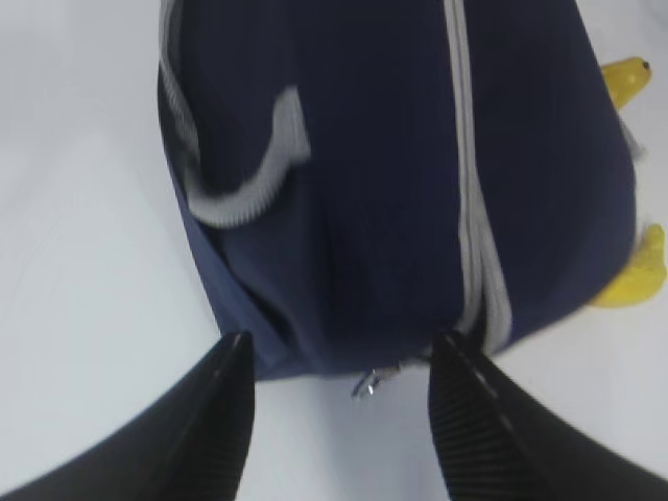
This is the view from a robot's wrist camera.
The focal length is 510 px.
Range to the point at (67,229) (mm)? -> Around 333 mm.
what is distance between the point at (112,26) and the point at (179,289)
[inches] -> 7.7 in or so.
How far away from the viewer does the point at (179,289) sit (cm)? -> Roughly 34.0 cm from the viewpoint.
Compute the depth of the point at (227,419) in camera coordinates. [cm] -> I'd say 9.2 cm.
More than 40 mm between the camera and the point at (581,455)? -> Yes
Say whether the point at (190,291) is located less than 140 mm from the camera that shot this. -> No
